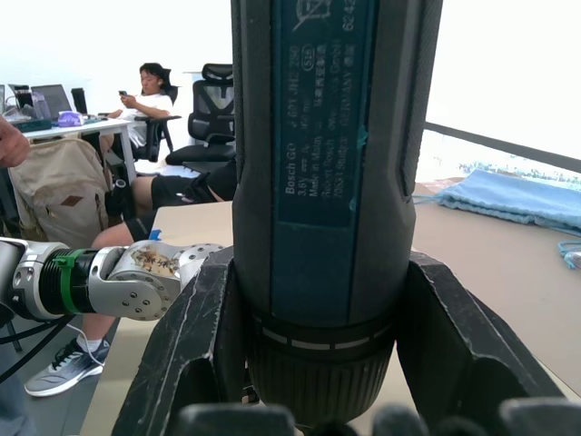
Question: How far from the camera would you say pixel (68, 272) is? Round it. Use a full sentence.
Answer: Along the camera's viewing axis, pixel (68, 272) is 11 inches out.

Question: How far from the camera would you say pixel (487, 128) is? Round it. Use a full sentence.
Answer: Along the camera's viewing axis, pixel (487, 128) is 40 inches out.

Question: How far from the camera would you say pixel (336, 385) is? Round it. Use a full sentence.
Answer: Along the camera's viewing axis, pixel (336, 385) is 3 inches out.

